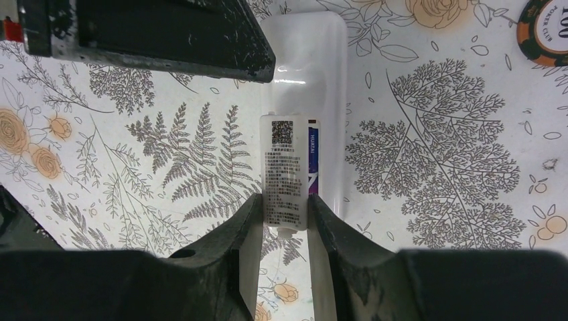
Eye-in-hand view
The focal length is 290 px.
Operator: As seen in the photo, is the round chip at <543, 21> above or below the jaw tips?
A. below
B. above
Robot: B.
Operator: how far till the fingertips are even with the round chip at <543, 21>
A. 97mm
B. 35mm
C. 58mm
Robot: C.
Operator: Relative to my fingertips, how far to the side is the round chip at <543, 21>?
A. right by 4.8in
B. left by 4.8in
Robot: A.
